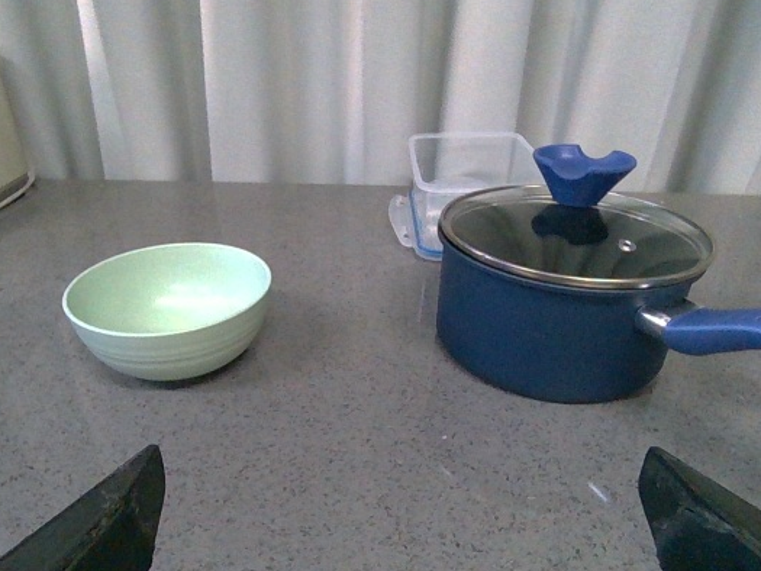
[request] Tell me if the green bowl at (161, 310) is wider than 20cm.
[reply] no
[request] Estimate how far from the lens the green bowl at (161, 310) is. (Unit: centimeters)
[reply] about 43.4cm
